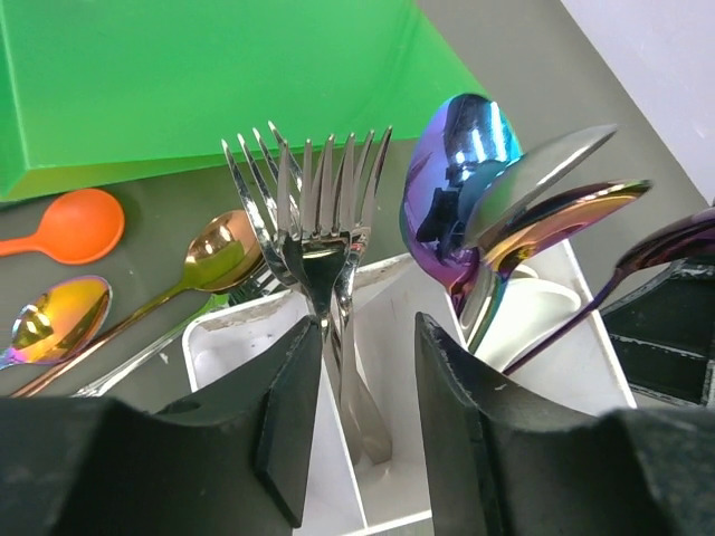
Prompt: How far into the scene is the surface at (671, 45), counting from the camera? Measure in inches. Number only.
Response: 17.9

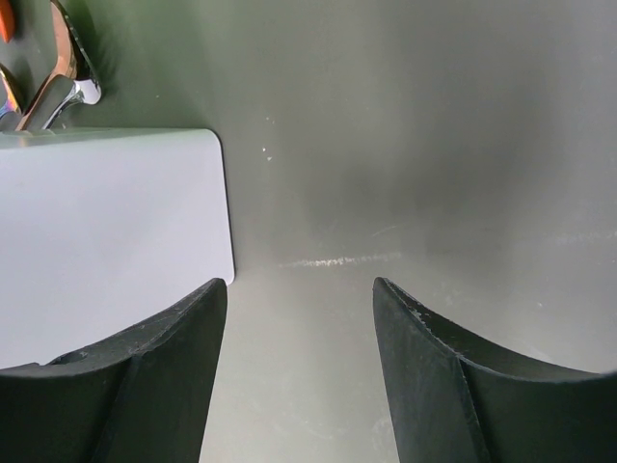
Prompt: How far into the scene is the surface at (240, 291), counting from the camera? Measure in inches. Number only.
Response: 9.0

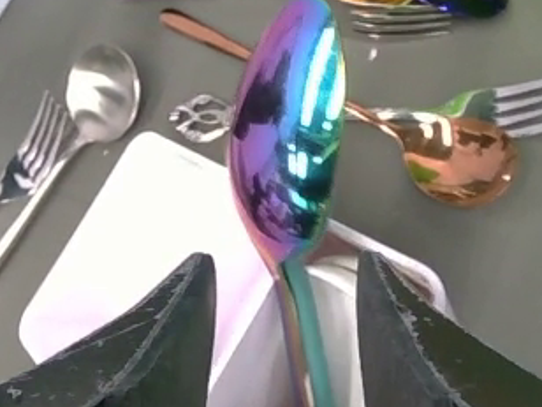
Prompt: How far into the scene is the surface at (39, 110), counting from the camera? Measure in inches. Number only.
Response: 15.3

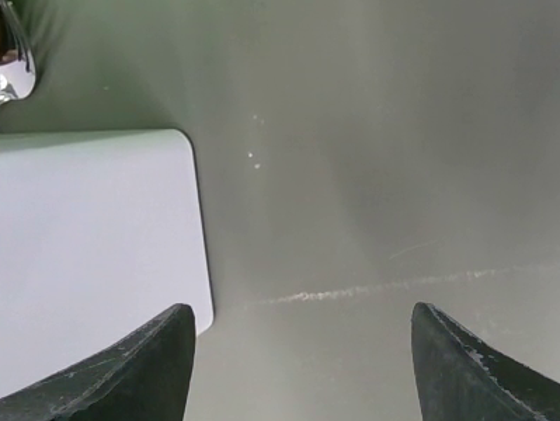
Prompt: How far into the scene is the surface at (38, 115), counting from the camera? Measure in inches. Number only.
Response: 10.9

